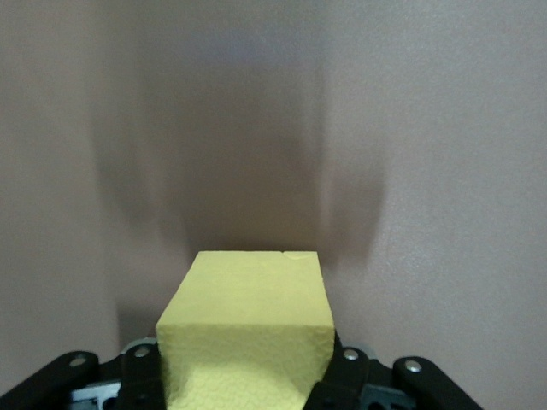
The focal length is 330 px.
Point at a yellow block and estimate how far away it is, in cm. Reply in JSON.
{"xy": [245, 328], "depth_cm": 10.5}
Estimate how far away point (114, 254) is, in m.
0.186
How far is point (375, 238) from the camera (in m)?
0.161
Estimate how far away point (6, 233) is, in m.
0.196
